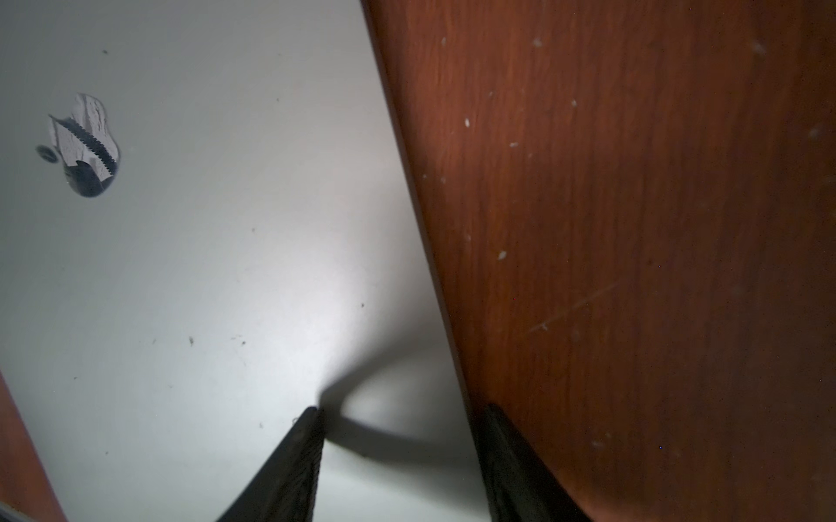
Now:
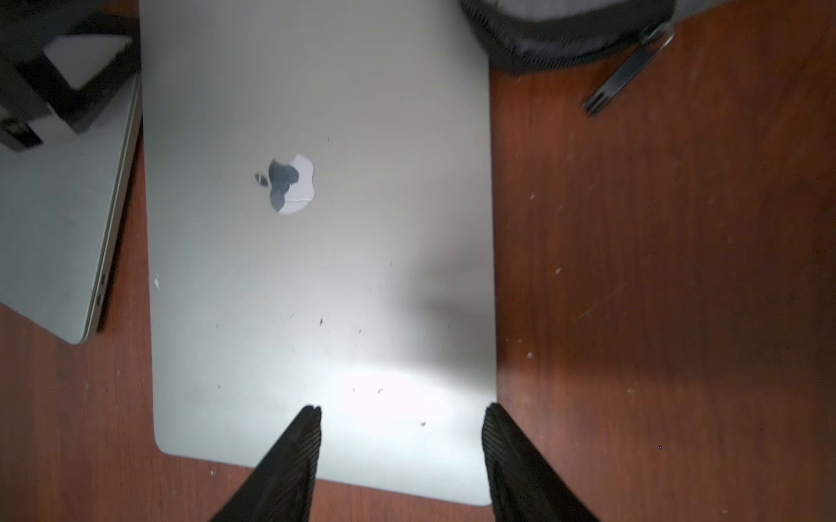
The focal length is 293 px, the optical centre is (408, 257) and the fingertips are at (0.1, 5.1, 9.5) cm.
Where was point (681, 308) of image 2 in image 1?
[710, 330]
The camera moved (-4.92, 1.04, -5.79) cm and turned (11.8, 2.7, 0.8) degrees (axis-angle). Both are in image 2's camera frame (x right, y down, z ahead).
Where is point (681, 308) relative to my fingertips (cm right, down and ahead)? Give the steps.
Same point in image 1: (710, 330)
Lens distortion: small
Without the rotation = (710, 330) rotated by (-11.8, -2.7, -0.8) degrees = (705, 389)
Shift in y = 389 - 308 = 81 px
Pixels from centre = 389 - 257 = 132 px
Depth = (focal length * move down - pixels from centre * move ahead) / shift = (293 * 1.04 - 132 * (-5.79)) / 81 = (304.72 - (-764.28)) / 81 = 1069 / 81 = 13.2 cm
Right of the camera ≈ 12.3 cm
Down from the camera ≈ 2.1 cm
Offset = (right, down, depth) - fingertips = (12.3, 2.1, 13.2) - (0.1, 5.1, 9.5) = (12.2, -3.0, 3.7) cm
Would the fingertips close on that exact spot? no
